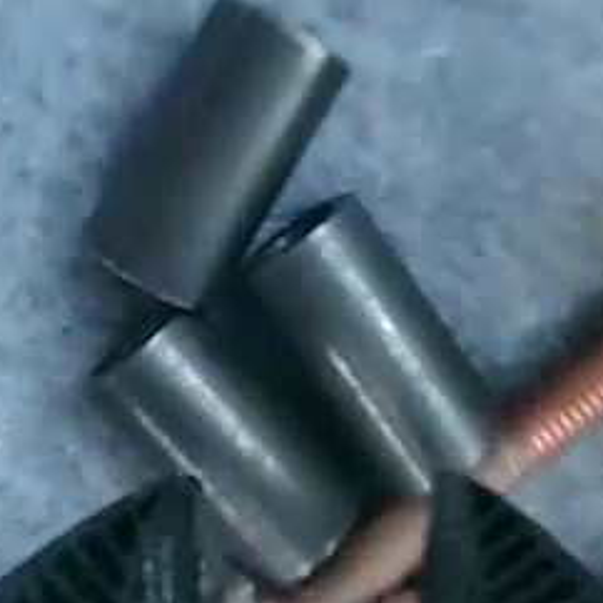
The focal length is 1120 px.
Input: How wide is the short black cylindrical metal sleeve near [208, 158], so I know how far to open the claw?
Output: 1.7 centimetres
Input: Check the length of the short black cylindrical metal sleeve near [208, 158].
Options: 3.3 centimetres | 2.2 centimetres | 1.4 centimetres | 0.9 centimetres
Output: 3.3 centimetres
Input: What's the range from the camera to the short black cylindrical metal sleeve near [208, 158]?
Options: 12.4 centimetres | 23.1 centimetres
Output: 12.4 centimetres
